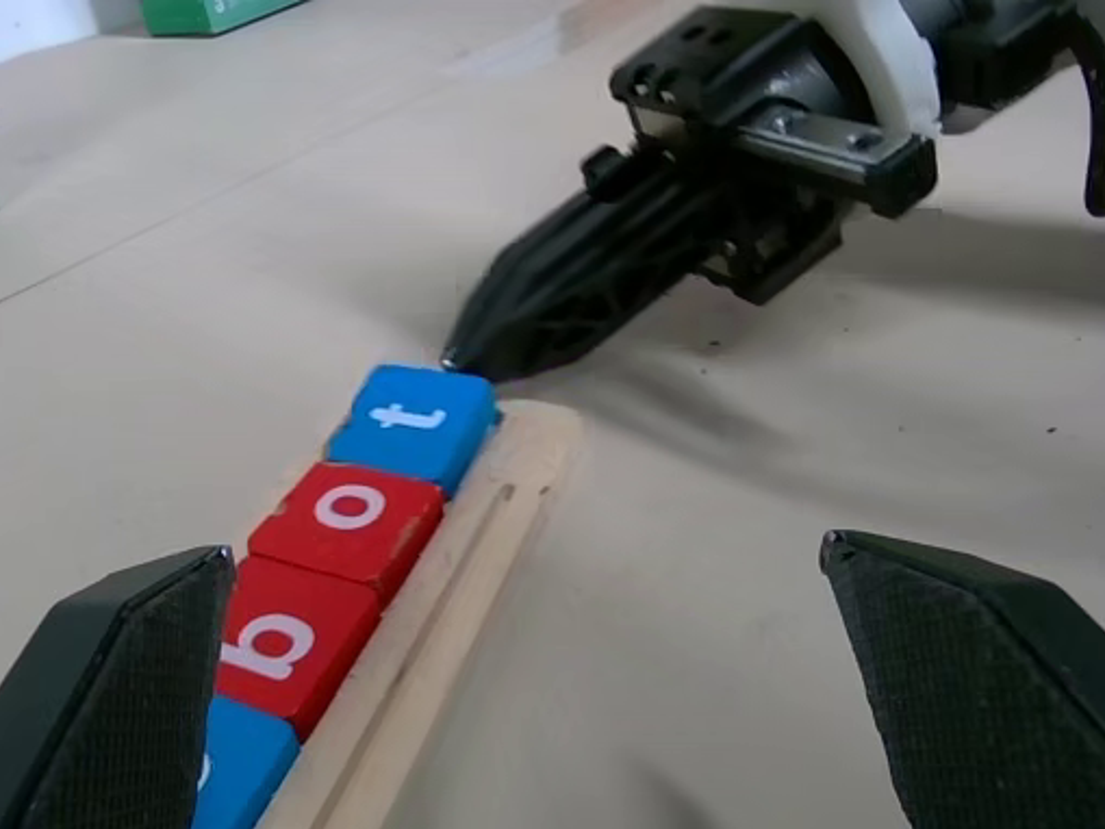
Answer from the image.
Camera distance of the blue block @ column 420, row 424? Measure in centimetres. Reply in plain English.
The blue block @ column 420, row 424 is at a depth of 18.8 centimetres.
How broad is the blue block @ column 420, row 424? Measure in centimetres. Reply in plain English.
The blue block @ column 420, row 424 has a width of 3.0 centimetres.
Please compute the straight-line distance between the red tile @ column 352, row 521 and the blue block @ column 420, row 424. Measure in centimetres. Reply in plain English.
The direct distance between the red tile @ column 352, row 521 and the blue block @ column 420, row 424 works out to 3.1 centimetres.
